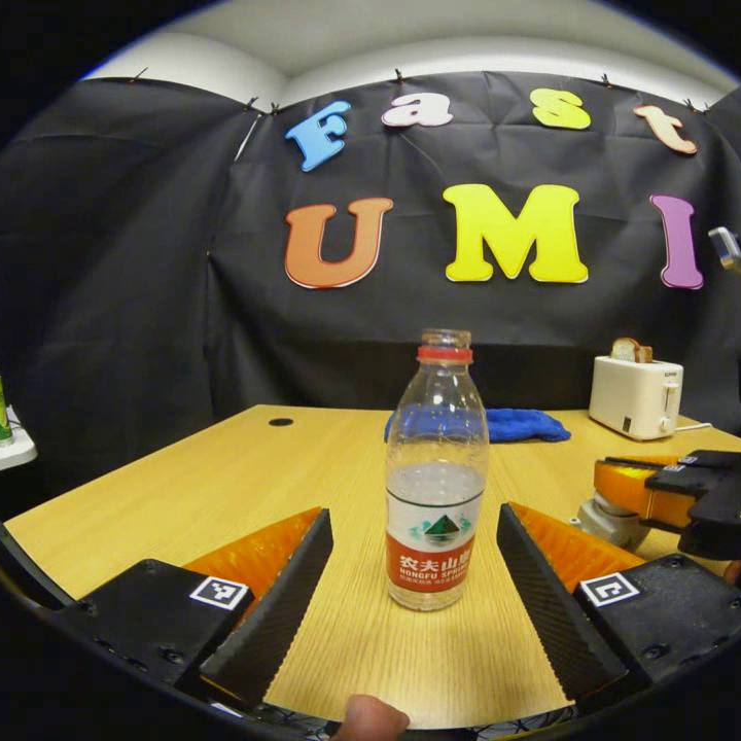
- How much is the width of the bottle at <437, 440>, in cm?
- Approx. 4.6 cm
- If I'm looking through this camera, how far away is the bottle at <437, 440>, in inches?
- Approx. 5.4 in
